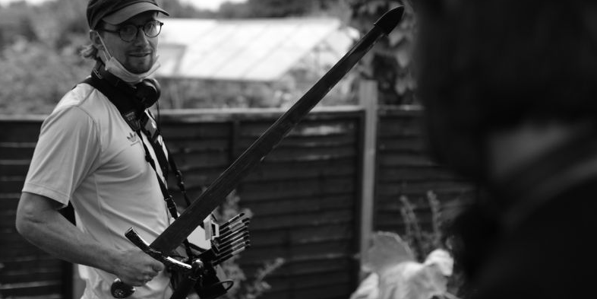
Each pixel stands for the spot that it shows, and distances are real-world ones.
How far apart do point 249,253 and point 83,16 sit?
60.7 feet

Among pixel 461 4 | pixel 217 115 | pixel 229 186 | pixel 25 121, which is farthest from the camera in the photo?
pixel 217 115

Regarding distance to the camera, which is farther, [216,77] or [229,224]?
[216,77]

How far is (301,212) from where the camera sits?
267 inches

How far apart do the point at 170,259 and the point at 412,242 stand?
4.69 m

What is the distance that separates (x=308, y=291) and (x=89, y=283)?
12.8 ft

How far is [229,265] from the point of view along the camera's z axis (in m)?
6.02

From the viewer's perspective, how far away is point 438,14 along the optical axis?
1.08m

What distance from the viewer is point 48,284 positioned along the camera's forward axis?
208 inches

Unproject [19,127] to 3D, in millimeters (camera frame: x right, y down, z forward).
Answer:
(-1736, -137, 5124)

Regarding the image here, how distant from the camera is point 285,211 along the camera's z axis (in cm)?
663

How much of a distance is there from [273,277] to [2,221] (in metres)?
2.33

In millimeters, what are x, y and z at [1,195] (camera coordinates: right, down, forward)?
(-1824, 281, 5066)

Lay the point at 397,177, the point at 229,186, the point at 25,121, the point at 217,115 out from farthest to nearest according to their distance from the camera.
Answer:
1. the point at 397,177
2. the point at 217,115
3. the point at 25,121
4. the point at 229,186

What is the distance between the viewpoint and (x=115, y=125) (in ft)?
10.00

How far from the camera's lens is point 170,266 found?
9.70 ft

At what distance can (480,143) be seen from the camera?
1067 millimetres

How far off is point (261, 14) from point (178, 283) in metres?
62.1

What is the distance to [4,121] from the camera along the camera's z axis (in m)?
5.07

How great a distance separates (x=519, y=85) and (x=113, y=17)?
7.99ft

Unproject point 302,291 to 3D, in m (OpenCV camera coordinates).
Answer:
(0.03, 1.16, 6.87)

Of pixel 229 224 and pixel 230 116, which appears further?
pixel 230 116

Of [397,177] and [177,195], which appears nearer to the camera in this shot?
[177,195]
